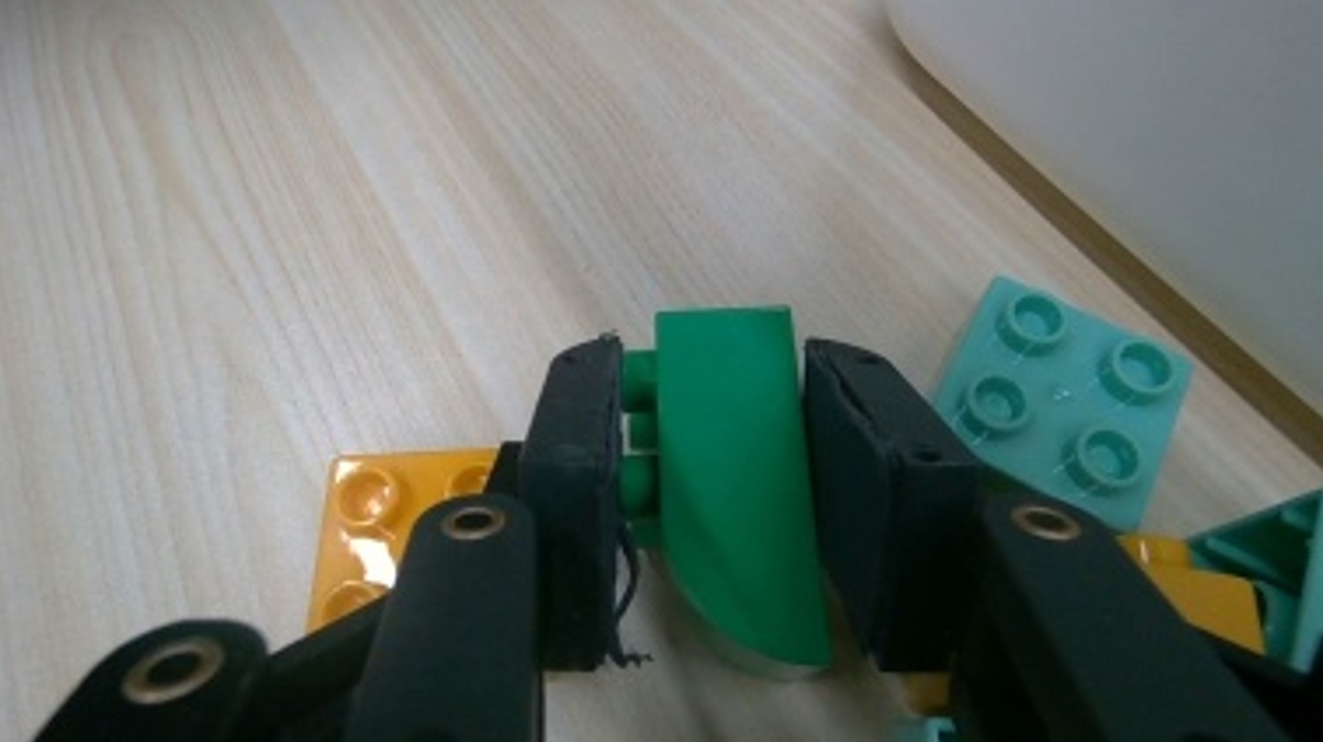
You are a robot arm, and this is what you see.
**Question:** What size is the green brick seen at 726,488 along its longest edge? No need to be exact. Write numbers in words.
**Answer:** Forty-six millimetres.

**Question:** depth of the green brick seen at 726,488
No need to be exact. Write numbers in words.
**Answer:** Ninety-three millimetres.

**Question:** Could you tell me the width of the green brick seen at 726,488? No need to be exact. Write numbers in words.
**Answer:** Eighteen millimetres.

